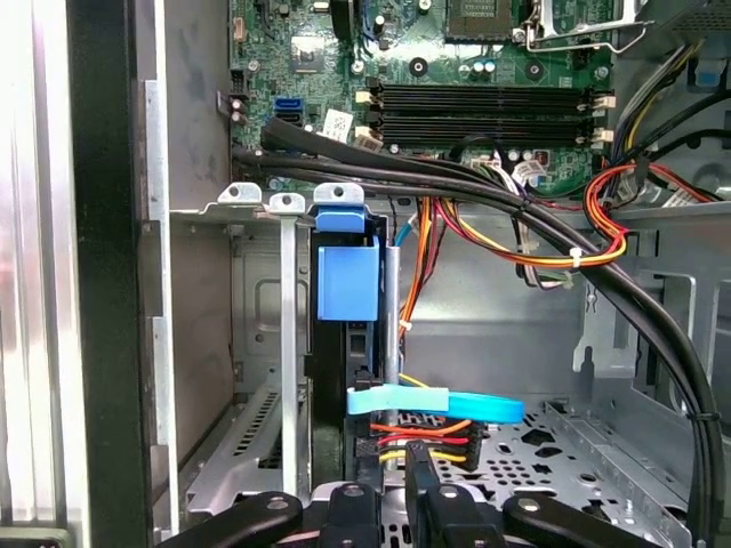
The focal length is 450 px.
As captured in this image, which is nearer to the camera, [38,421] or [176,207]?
[176,207]

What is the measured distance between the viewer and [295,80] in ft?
0.943

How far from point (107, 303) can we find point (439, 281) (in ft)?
0.723

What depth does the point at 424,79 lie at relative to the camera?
288mm

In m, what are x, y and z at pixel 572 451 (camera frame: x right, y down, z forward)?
(0.120, 0.100, 0.259)

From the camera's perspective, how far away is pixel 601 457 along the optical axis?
0.785ft

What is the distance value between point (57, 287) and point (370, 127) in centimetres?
24.5

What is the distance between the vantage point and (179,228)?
21.8 centimetres

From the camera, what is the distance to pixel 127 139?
138mm

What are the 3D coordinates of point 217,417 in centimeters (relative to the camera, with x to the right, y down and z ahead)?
(-8.9, 8.3, 26.9)

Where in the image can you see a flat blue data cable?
[440,402]

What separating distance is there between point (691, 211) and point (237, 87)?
26.3 centimetres

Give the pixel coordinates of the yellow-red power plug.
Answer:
(422, 438)

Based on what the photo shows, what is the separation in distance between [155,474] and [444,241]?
0.226 metres

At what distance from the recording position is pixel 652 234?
25.3 centimetres

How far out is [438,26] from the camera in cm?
28.5

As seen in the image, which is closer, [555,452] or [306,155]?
[306,155]

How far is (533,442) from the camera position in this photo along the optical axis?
0.271 metres
